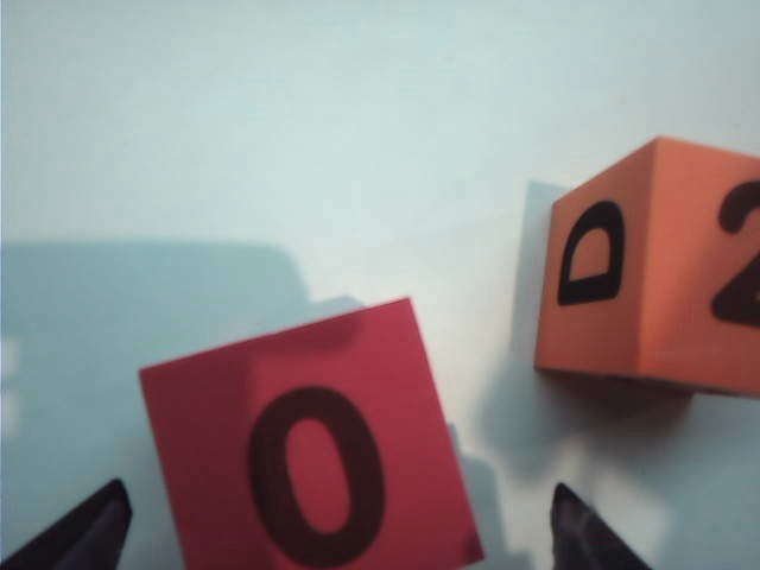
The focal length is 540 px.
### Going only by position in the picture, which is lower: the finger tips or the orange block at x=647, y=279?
the finger tips

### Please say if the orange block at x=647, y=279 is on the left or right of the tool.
right

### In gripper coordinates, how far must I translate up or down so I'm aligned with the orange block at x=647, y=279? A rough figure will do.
3 centimetres up

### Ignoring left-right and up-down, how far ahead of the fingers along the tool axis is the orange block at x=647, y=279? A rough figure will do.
approximately 3 centimetres

